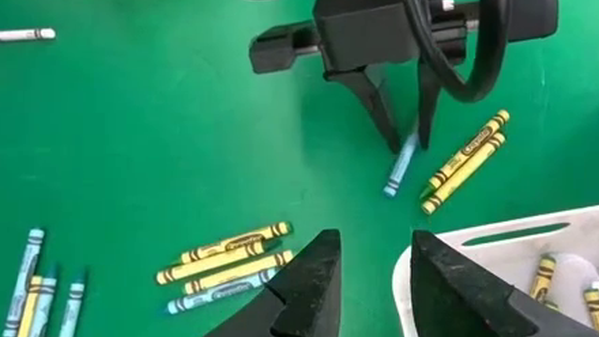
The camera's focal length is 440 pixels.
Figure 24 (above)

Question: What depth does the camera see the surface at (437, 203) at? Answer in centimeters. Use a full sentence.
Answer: The scene depth at the surface at (437, 203) is 28.9 centimetres.

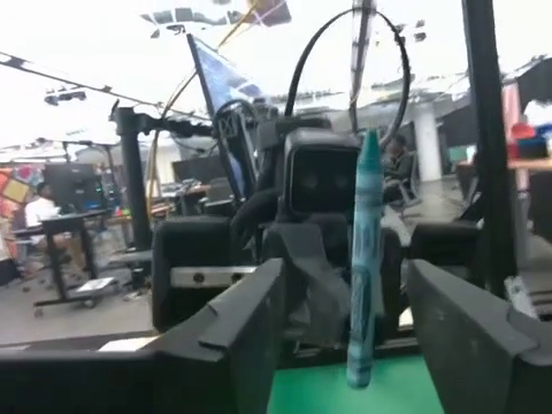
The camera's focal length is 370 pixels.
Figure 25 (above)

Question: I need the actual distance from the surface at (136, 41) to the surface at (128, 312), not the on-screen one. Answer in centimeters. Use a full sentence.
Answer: A string stretched from the surface at (136, 41) to the surface at (128, 312) would measure 266.8 centimetres.

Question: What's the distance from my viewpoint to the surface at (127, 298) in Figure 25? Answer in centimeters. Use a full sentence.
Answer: The camera is separated from the surface at (127, 298) in Figure 25 by 394.0 centimetres.

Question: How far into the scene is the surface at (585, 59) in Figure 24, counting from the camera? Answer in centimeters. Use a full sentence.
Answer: The scene depth at the surface at (585, 59) in Figure 24 is 31.2 centimetres.

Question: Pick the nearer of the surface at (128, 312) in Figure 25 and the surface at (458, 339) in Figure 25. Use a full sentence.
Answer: Between the surface at (128, 312) in Figure 25 and the surface at (458, 339) in Figure 25, the one that comes first in depth is the surface at (458, 339) in Figure 25.

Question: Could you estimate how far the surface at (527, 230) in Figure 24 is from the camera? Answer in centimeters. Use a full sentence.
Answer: The z-distance from the camera to the surface at (527, 230) in Figure 24 is 26.9 centimetres.

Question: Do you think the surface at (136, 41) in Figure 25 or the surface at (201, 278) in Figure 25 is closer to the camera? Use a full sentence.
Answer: From the camera's viewpoint, the closer of the surface at (136, 41) in Figure 25 and the surface at (201, 278) in Figure 25 is the surface at (201, 278) in Figure 25.

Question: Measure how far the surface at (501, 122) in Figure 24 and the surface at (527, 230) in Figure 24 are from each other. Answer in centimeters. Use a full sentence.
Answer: Between the surface at (501, 122) in Figure 24 and the surface at (527, 230) in Figure 24, the distance is 7.9 centimetres.

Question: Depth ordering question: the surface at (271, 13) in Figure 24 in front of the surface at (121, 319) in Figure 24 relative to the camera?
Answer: No

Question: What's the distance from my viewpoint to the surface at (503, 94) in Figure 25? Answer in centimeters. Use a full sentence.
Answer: Seen from the camera, the surface at (503, 94) in Figure 25 lies at a depth of 49.1 centimetres.

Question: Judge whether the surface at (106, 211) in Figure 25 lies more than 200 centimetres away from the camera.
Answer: Yes

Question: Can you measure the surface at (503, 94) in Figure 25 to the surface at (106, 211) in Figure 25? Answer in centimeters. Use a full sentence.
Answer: Taking depth into account, the surface at (503, 94) in Figure 25 and the surface at (106, 211) in Figure 25 are 425.4 centimetres apart.

